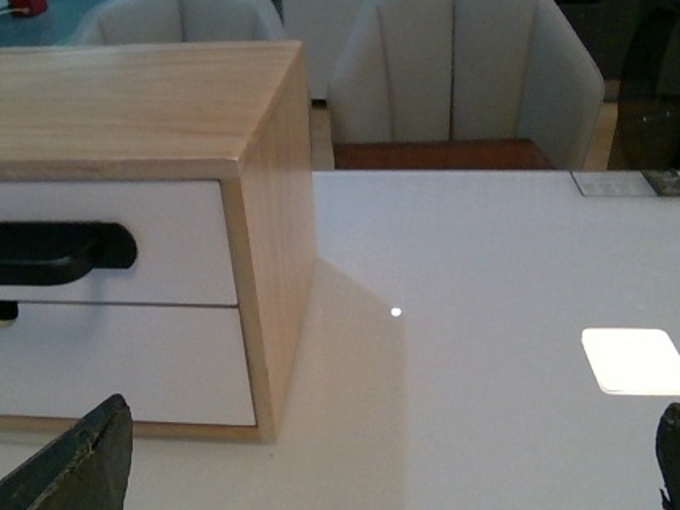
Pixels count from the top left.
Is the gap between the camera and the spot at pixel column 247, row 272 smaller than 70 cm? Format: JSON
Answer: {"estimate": true}
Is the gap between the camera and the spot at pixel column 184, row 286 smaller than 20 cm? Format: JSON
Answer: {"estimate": false}
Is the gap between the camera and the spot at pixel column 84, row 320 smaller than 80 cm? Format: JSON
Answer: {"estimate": true}
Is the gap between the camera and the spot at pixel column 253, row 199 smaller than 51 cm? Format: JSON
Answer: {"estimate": true}
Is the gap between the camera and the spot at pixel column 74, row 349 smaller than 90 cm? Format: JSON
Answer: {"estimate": true}
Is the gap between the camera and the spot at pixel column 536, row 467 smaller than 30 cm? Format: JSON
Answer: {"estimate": false}
